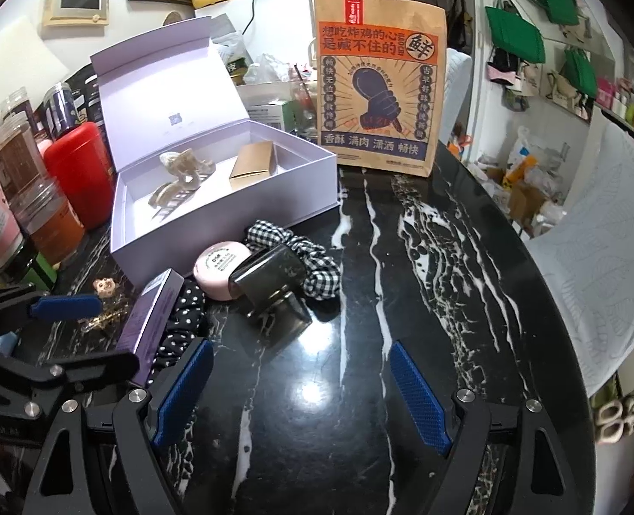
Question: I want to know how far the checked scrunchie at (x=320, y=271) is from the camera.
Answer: 0.181 m.

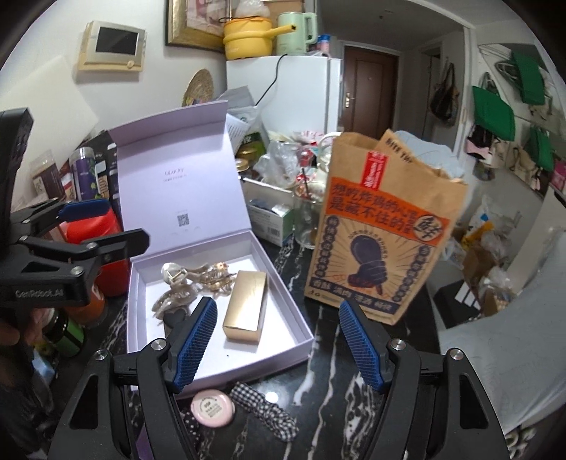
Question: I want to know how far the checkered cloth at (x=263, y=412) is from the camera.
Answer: 0.181 m.

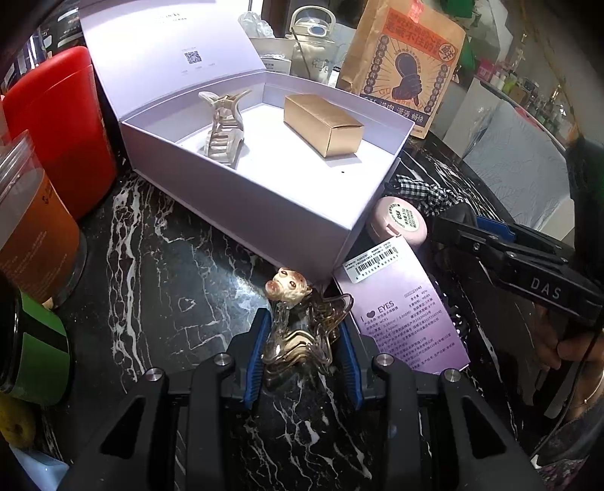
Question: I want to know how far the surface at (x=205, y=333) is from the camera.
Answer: 0.119 m.

